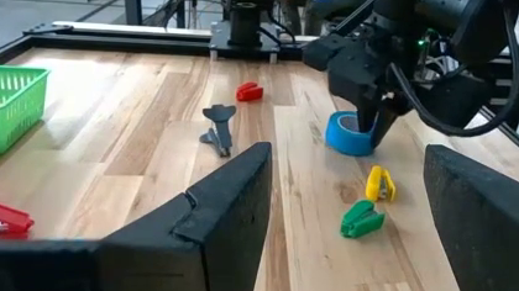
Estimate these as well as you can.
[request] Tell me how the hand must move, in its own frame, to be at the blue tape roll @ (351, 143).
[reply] 3.0 centimetres right, then 14.3 centimetres down, then 31.2 centimetres forward.
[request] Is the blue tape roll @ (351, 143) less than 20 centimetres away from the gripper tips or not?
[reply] No.
